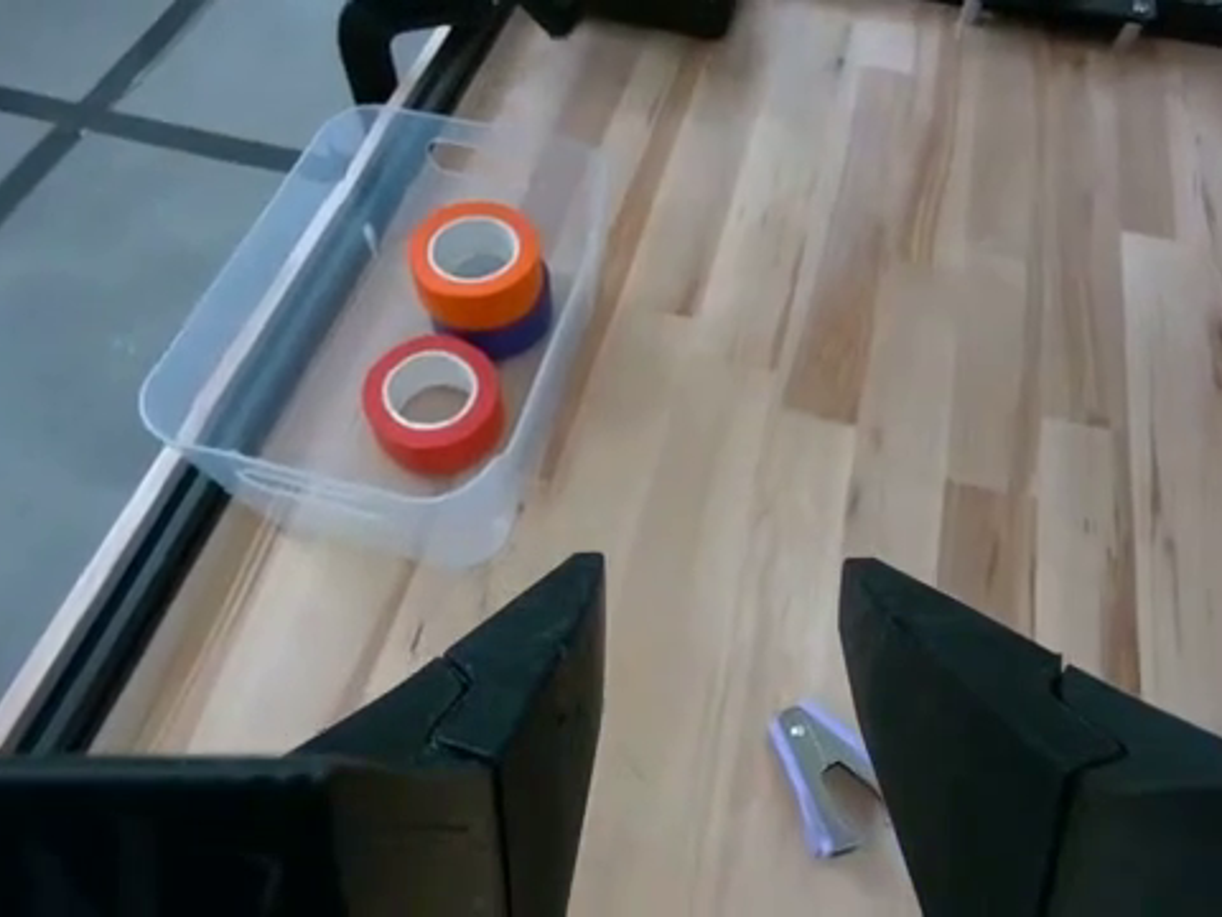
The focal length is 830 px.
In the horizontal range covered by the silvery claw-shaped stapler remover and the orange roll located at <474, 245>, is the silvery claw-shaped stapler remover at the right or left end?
Right
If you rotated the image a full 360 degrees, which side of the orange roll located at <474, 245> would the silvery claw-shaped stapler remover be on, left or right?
Right
